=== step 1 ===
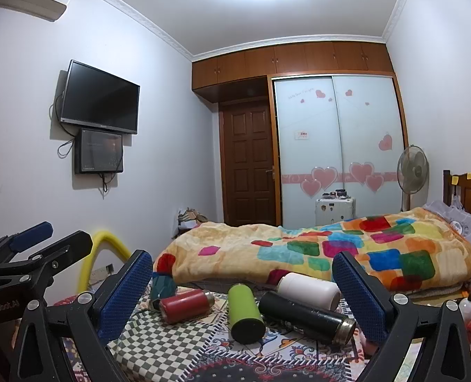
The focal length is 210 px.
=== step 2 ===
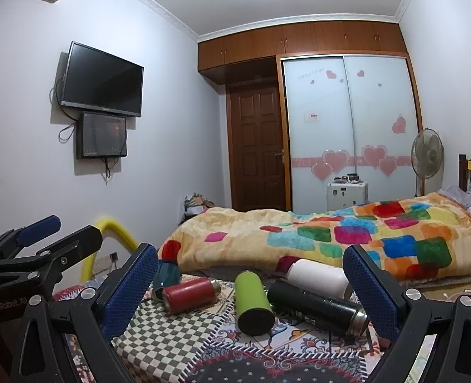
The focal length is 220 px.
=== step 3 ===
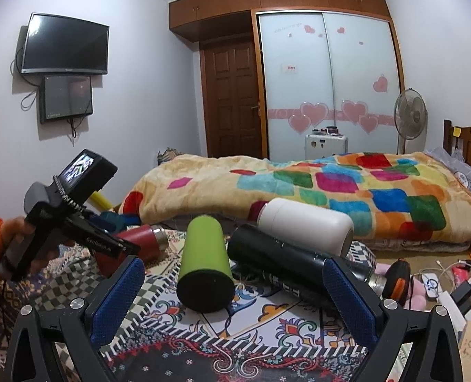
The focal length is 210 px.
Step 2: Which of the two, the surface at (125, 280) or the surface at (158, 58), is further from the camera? The surface at (158, 58)
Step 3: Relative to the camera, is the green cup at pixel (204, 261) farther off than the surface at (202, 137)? No
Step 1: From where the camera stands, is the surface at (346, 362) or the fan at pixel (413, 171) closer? The surface at (346, 362)
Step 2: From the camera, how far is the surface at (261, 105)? Approximately 9.5 ft
